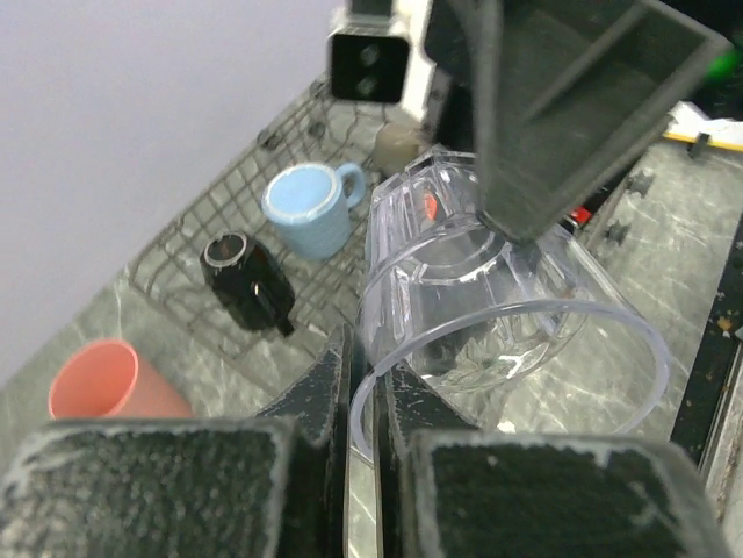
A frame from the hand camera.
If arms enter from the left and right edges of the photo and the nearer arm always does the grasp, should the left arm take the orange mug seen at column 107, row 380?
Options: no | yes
yes
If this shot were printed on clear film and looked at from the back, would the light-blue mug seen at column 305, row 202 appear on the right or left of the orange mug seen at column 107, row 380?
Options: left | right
left
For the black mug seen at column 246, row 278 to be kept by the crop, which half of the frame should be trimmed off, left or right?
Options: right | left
right
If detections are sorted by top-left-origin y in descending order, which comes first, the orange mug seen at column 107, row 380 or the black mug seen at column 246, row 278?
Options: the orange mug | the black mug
the orange mug
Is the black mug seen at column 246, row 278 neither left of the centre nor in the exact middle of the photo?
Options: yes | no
no
